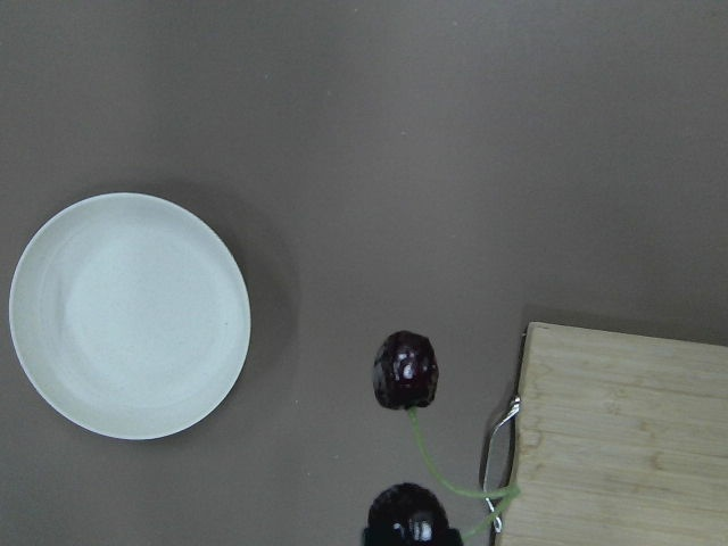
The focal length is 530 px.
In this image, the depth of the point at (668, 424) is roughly 42.0 cm.
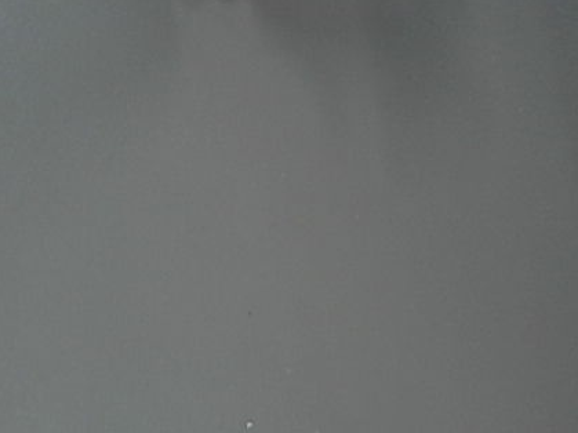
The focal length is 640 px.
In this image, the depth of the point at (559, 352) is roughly 36.2 cm.
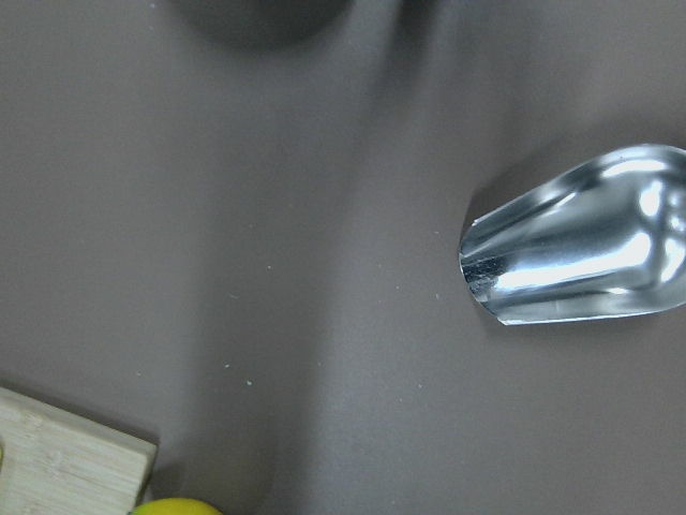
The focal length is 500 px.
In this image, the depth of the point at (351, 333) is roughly 33.5 cm.
